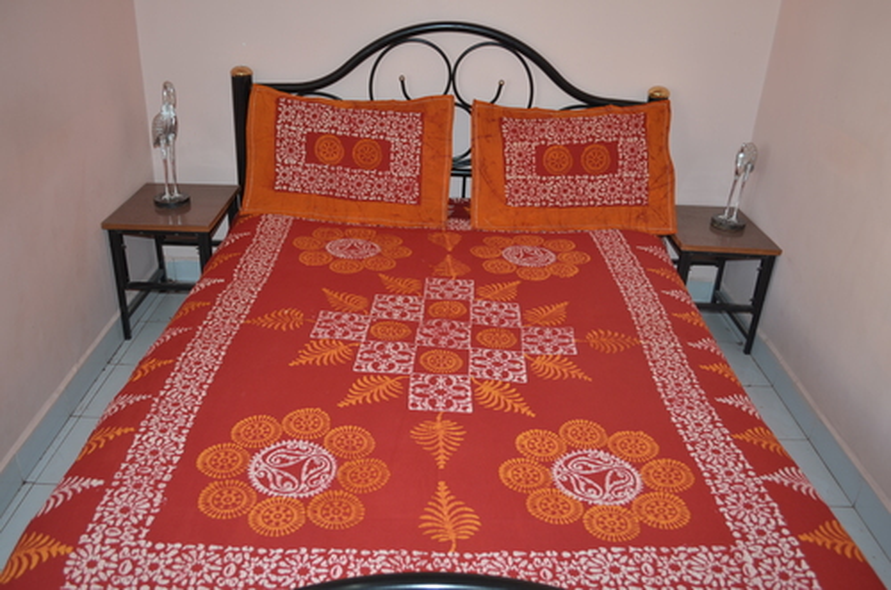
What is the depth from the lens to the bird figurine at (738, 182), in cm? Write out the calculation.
Opposite edges: (742, 143), (727, 231)
Physical span across the view ≈ 32.6 cm
Apparent span = √((742 − 727)² + (231 − 143)²) = 89 px
Focal length ≈ 740 px
Depth = focal length × physical span ÷ apparent span = 740 × 32.6 ÷ 89 = 271.1 cm
